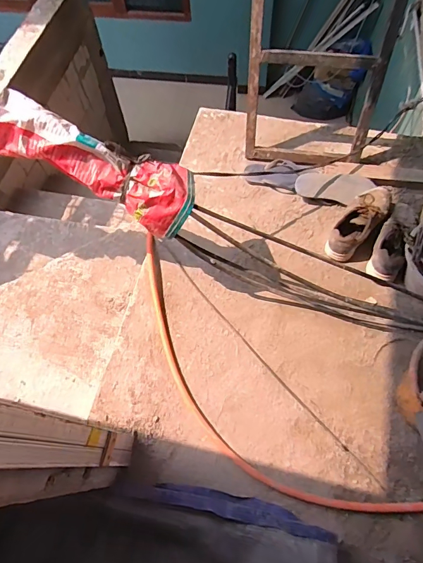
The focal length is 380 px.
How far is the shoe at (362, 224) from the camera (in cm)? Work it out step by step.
Opposite edges: (388, 187), (327, 257)
Real size across the view: about 29.7 cm
Apparent size = sqrt((388 - 327)^2 + (257 - 187)^2) = 93 px
Distance from the camera = focal length * real size / apparent size = 380 * 29.7 / 93 = 121.4 cm
